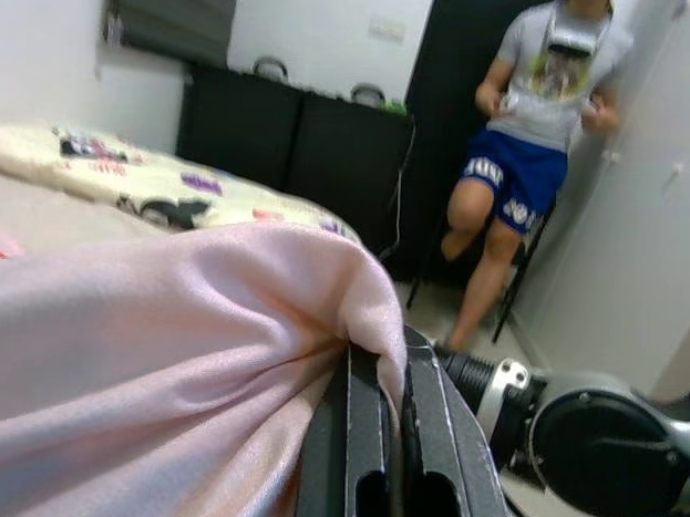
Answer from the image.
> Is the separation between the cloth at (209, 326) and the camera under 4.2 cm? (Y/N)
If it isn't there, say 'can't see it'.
N
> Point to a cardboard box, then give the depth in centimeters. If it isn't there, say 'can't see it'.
can't see it
